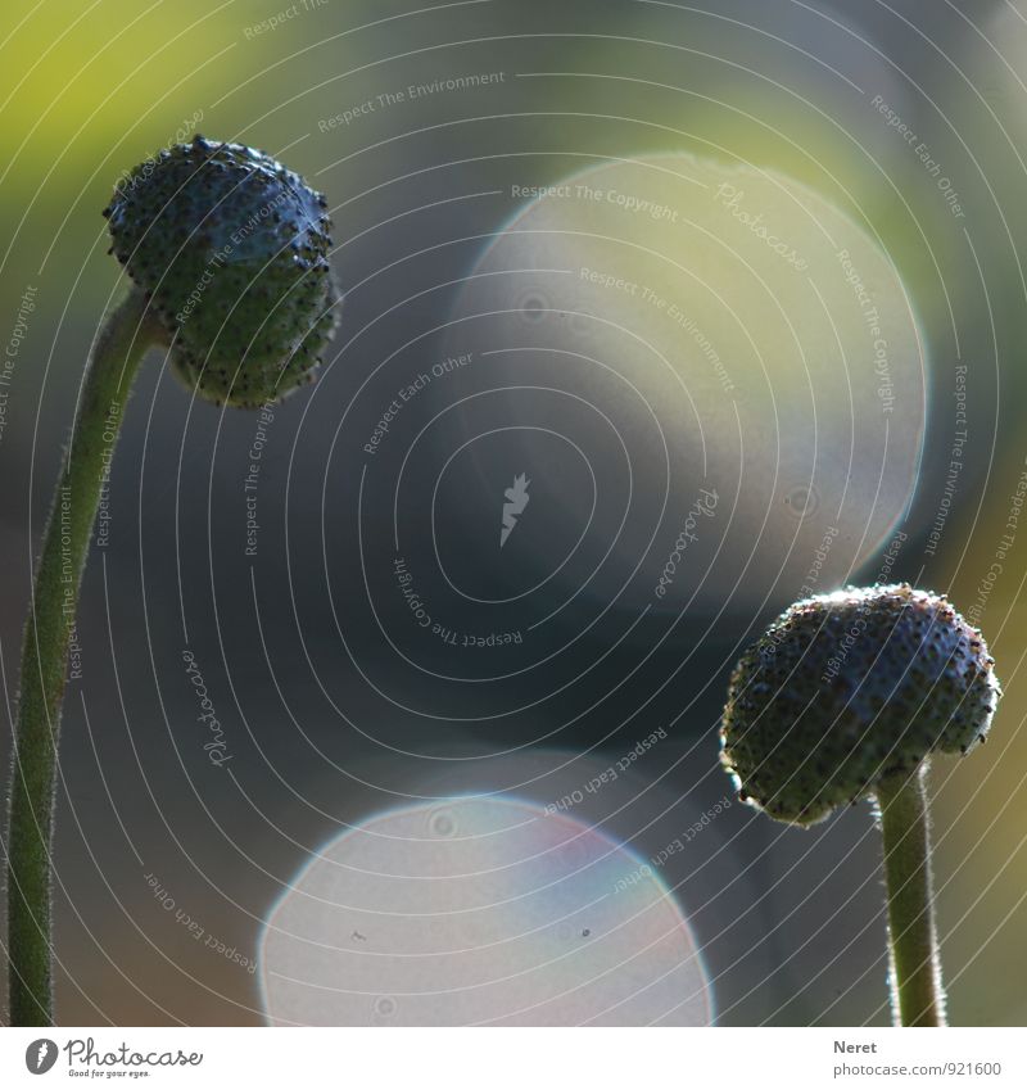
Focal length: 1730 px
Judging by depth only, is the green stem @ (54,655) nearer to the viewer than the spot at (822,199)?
yes
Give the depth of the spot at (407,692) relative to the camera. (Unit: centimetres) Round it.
10cm, roughly.
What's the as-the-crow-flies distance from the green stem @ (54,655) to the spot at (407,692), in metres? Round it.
Around 0.03m, point to point.
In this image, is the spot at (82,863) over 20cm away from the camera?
no
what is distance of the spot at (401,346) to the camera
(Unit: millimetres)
The camera is 97mm from the spot at (401,346).
